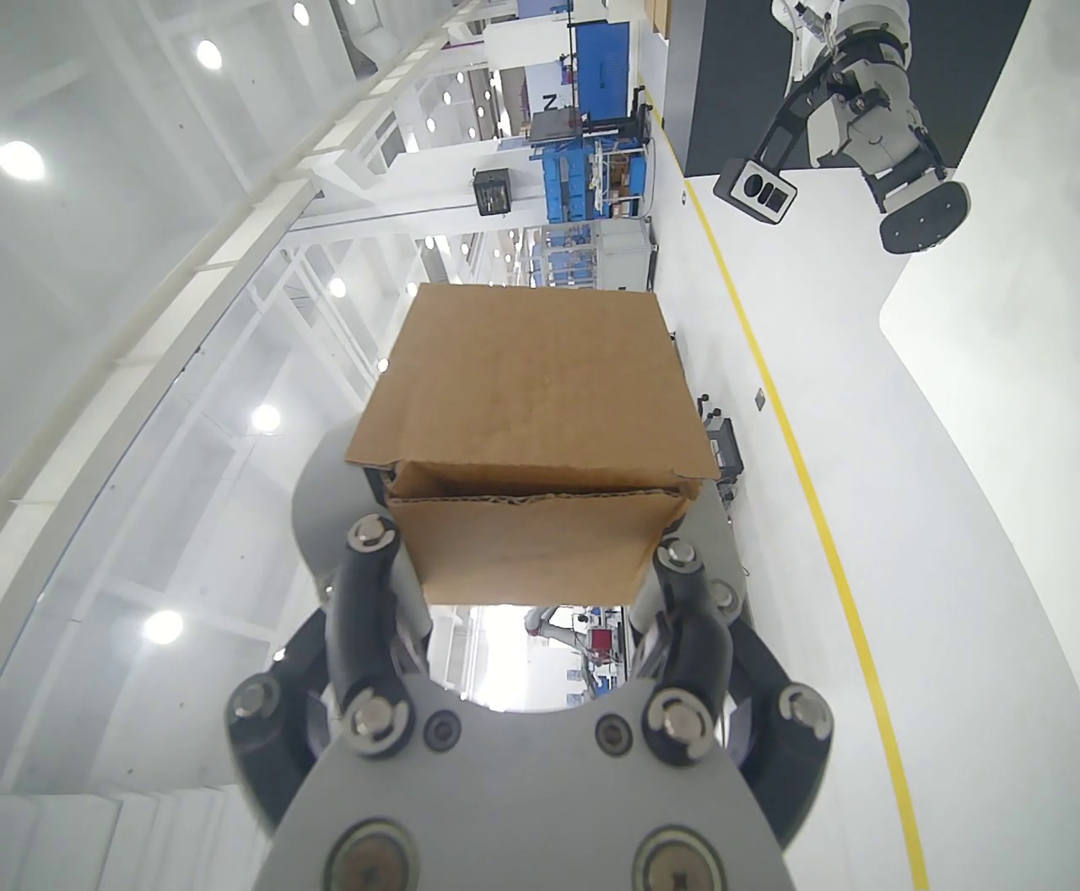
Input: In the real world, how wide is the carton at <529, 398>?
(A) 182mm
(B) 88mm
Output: (B) 88mm
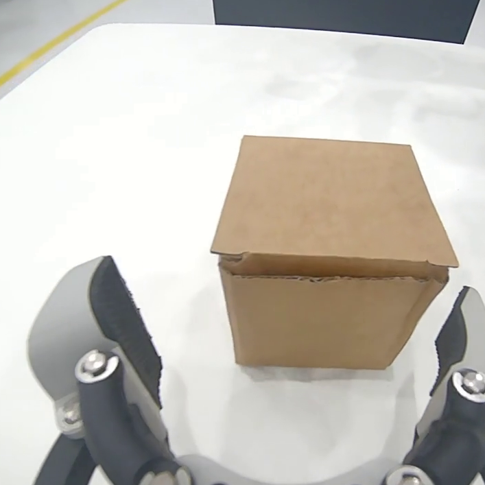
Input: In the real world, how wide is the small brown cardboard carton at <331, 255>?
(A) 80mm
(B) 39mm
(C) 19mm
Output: (A) 80mm
